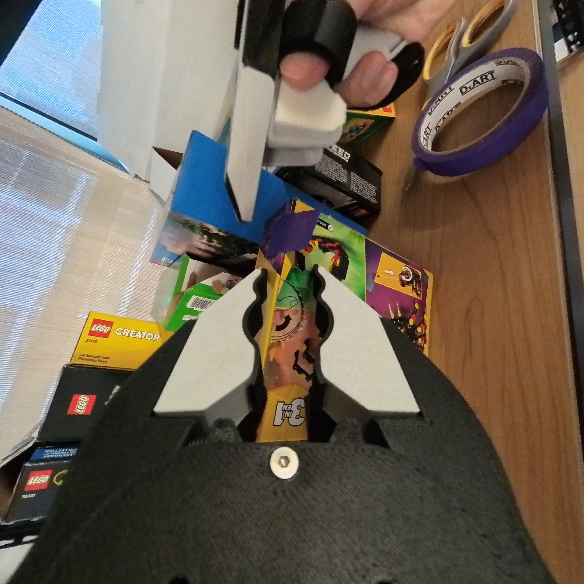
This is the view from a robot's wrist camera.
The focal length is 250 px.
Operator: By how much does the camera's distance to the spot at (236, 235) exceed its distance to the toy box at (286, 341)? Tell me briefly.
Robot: Just about 8.3 centimetres.
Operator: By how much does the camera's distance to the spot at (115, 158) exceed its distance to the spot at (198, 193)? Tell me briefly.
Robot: Just about 36.3 centimetres.
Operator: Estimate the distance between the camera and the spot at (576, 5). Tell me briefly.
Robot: Approximately 54.6 centimetres.
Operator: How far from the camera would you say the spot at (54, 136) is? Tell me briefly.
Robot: The camera is 49.0 centimetres from the spot at (54, 136).
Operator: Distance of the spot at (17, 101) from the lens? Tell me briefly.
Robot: About 51.3 centimetres.
